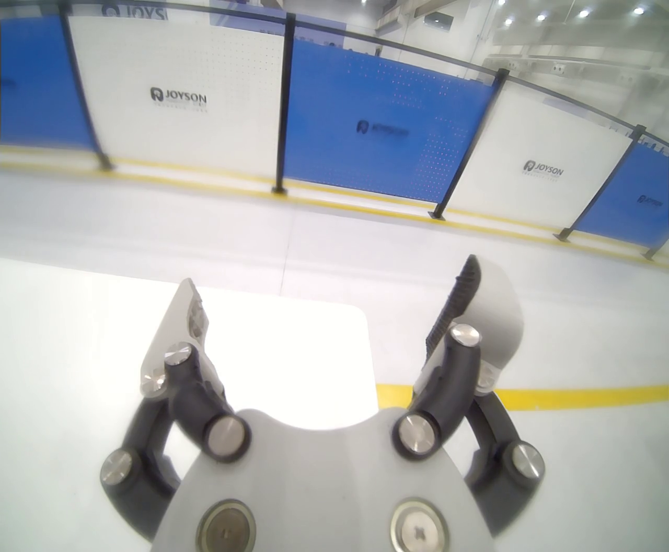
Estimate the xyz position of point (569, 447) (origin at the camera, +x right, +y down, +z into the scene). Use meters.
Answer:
(0.968, 0.744, 0.930)

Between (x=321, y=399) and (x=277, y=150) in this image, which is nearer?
(x=321, y=399)

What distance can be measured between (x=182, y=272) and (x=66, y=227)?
878mm

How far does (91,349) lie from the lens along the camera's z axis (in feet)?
1.134

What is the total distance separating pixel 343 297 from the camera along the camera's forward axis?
136.8cm

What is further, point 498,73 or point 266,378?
point 498,73

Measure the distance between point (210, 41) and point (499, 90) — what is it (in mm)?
1986

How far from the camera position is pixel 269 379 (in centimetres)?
36.4

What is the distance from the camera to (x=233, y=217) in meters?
1.756

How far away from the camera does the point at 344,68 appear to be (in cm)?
162.6

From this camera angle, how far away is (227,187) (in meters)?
2.019

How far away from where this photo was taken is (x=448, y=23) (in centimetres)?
172.3

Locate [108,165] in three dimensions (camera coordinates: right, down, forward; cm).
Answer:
(-188.2, -83.6, 200.1)

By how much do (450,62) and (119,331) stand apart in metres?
2.241

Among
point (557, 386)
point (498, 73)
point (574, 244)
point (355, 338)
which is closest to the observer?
point (355, 338)

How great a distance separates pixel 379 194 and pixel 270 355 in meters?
2.046

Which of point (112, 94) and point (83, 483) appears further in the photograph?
point (112, 94)

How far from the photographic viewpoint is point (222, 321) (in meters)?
0.420

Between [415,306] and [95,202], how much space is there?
7.328 feet

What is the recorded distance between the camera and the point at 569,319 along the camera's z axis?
5.015 feet

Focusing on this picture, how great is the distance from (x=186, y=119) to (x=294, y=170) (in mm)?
877

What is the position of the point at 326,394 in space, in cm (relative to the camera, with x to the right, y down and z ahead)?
(-0.8, 18.8, 36.2)

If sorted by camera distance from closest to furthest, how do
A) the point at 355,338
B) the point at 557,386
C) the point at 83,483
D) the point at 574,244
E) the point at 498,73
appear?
the point at 83,483 < the point at 355,338 < the point at 557,386 < the point at 498,73 < the point at 574,244
